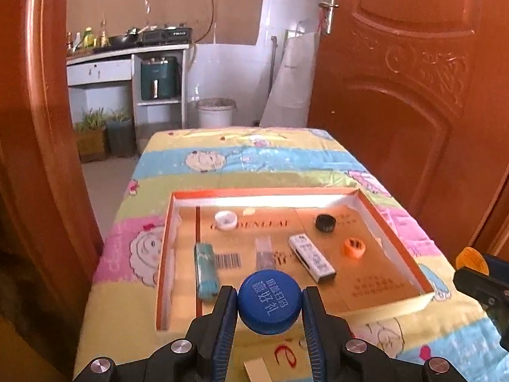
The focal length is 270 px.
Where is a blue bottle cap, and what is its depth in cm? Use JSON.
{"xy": [270, 306], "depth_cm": 11.6}
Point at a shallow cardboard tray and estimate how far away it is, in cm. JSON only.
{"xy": [383, 308], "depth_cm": 25.8}
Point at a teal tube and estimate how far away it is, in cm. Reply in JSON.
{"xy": [205, 270], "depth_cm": 29.0}
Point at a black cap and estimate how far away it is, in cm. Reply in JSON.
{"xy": [325, 223], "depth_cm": 38.8}
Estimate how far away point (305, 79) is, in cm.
143.0
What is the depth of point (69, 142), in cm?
22.9
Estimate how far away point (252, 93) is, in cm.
205.1
